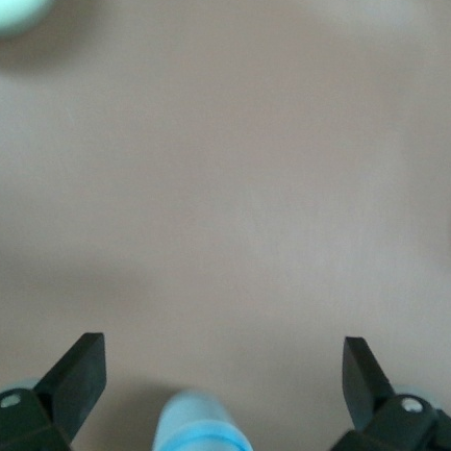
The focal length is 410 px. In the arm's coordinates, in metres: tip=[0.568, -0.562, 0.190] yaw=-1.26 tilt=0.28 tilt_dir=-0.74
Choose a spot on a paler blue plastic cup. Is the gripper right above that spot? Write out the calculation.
Paler blue plastic cup: at (196, 426)
Going straight down, the gripper lands at: (185, 288)
Error right in the image ≈ 0.000 m
Error up in the image ≈ -0.083 m
Image right, in the arm's axes = (cos(yaw), sin(yaw)) = (cos(-1.26), sin(-1.26)) = (0.306, -0.952)
Image up, in the arm's axes = (-sin(yaw), cos(yaw)) = (0.952, 0.306)
Move = error right × image right + error up × image up = 0.000 × (0.306, -0.952) + (-0.083) × (0.952, 0.306) = (-0.079, -0.025) m
New position = tip + move = (0.568, -0.562) + (-0.079, -0.025) = (0.489, -0.587) m
Length of the move = √((-0.079)² + (-0.025)²) = 0.083 m
Lined up (within 0.02 m)? 0.083 ≥ 0.02, so no
